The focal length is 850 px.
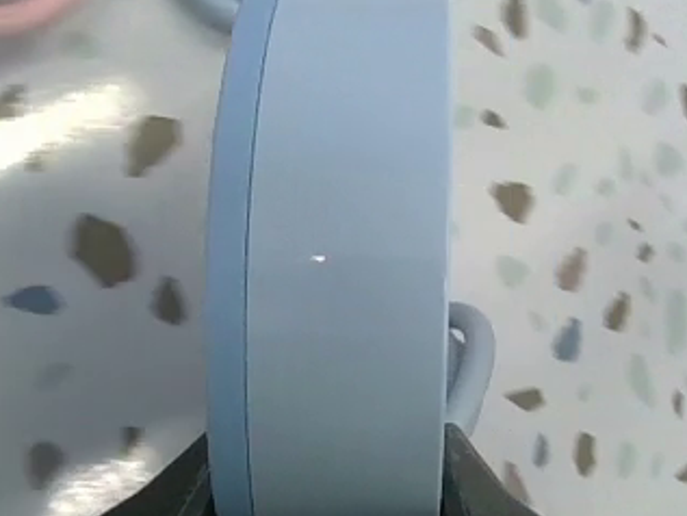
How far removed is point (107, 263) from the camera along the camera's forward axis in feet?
0.69

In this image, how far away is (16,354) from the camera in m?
0.20

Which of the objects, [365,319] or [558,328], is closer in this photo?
[365,319]

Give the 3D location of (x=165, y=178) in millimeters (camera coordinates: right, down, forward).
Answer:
(-46, -20, 221)

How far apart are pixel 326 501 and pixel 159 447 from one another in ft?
0.39

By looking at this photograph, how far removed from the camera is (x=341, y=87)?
105mm

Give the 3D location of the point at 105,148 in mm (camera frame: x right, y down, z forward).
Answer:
(-59, -27, 213)

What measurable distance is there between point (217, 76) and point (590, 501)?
201 mm

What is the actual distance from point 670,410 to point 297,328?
28.7 centimetres

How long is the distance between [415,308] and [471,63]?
0.21 m

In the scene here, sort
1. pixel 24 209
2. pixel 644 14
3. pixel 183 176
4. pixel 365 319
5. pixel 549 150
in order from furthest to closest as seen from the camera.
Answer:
pixel 644 14 > pixel 549 150 > pixel 183 176 > pixel 24 209 > pixel 365 319

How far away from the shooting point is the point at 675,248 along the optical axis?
0.35 m

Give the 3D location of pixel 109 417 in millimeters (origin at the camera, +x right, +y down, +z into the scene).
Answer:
(-57, 39, 206)

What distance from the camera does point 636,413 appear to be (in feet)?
1.07

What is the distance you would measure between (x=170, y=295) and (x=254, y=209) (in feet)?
0.41

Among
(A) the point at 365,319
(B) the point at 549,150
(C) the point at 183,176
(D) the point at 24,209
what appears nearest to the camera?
(A) the point at 365,319

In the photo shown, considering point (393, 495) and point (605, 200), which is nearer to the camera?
point (393, 495)

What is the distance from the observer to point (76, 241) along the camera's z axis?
0.21m

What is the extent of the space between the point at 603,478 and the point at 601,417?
0.02 meters

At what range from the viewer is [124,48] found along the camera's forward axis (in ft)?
0.72

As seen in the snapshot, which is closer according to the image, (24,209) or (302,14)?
(302,14)

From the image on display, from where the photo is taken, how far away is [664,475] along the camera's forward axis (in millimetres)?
334

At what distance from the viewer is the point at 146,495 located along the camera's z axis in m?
0.11
